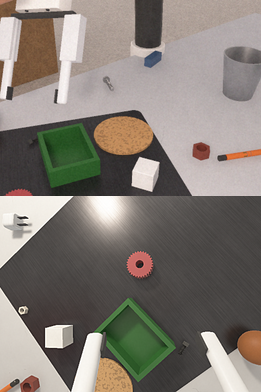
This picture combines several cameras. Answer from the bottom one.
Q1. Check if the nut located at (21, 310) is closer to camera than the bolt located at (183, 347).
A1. No.

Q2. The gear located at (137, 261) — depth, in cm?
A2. About 23.4cm.

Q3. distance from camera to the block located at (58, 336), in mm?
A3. About 240mm.

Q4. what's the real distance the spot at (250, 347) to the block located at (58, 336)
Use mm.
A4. About 262mm.

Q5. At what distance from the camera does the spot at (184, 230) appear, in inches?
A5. About 9.5in.

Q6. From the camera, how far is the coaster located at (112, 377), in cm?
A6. About 25.1cm.

